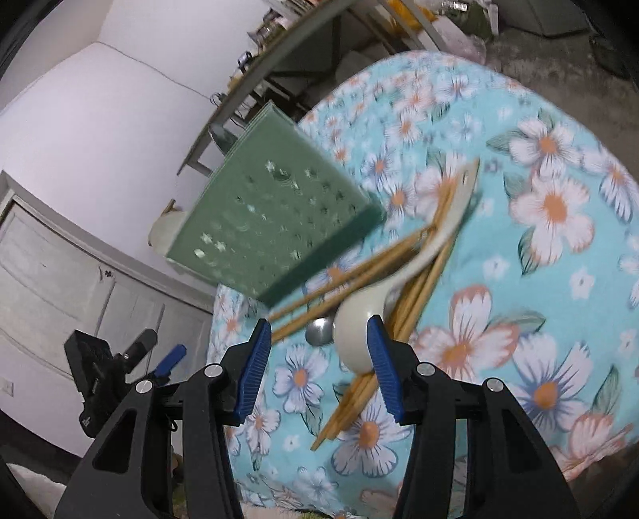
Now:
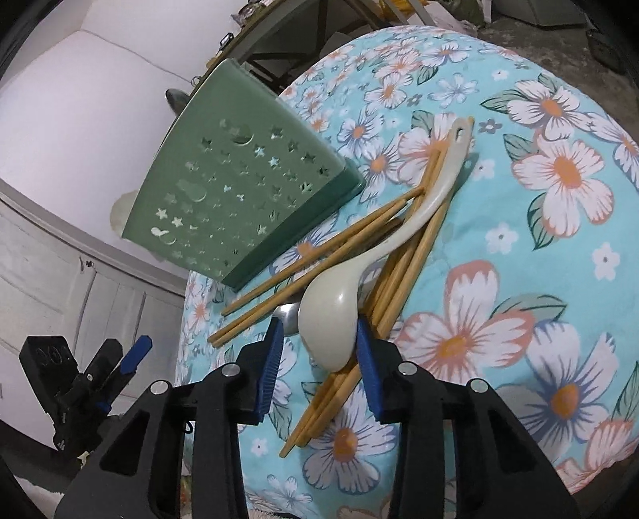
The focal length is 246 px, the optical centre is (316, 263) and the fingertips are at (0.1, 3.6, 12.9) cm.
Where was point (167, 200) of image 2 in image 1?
[212, 227]
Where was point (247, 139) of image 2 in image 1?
[288, 179]
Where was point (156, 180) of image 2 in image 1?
[203, 210]
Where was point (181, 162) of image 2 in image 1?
[228, 196]
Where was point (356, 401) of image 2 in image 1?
[379, 398]
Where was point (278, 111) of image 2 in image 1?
[315, 155]
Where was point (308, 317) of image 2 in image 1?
[341, 330]
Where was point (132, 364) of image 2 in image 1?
[166, 369]
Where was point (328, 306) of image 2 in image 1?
[357, 321]
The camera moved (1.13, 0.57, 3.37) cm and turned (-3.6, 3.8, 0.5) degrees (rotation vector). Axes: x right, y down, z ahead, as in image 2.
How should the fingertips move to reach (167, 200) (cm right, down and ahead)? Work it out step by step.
Match in image 1: (212, 227)
Lens distortion: too large to triangulate
Depth by eye: about 16.6 cm
Right of the camera: about -12.0 cm
Down from the camera: about -5.1 cm
From the fingertips = (right, down, depth) - fingertips = (-12.0, -5.1, 16.6) - (0.1, 3.6, 12.9) = (-12.1, -8.7, 3.7) cm
Between the fingers? no
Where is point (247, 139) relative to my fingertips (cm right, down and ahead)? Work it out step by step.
Match in image 1: (288, 179)
Lens distortion: too large to triangulate
Depth by eye: about 14.7 cm
Right of the camera: about -4.7 cm
Down from the camera: about -8.4 cm
From the fingertips = (right, down, depth) - fingertips = (-4.7, -8.4, 14.7) - (0.1, 3.6, 12.9) = (-4.8, -12.0, 1.8) cm
Between the fingers? no
